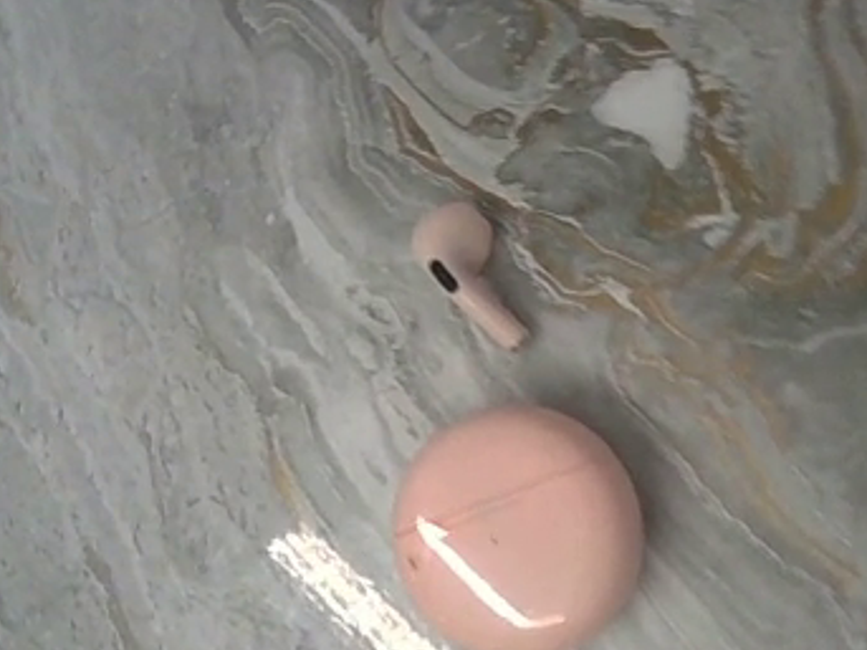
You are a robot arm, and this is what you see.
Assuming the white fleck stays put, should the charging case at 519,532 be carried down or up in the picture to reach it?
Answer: Up
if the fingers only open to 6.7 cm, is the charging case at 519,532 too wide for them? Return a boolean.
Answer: False
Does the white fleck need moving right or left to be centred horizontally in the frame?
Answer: Left
